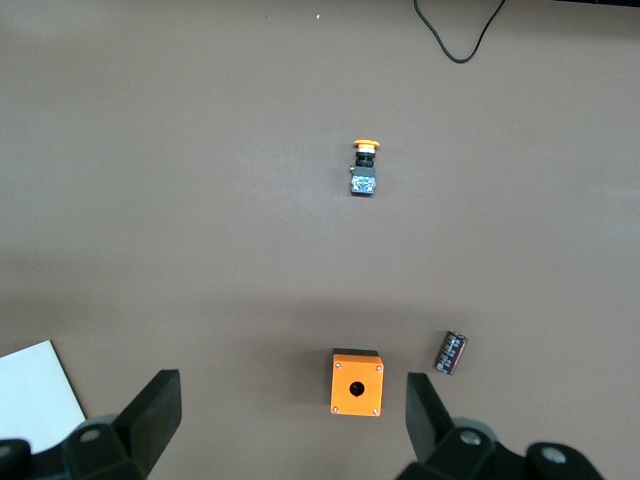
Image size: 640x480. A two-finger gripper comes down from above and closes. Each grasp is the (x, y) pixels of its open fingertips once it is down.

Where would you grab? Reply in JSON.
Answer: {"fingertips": [[346, 167], [379, 171]]}

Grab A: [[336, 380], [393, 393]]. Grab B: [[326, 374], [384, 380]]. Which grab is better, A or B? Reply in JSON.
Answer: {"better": "B", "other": "finger_hits_object"}

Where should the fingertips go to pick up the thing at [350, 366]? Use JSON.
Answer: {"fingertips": [[326, 378], [385, 382]]}

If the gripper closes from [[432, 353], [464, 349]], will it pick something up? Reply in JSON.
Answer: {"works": true}

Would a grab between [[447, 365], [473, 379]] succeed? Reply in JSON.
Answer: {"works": false, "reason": "finger_hits_object"}

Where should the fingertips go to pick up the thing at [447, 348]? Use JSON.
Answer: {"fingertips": [[438, 372], [458, 328]]}

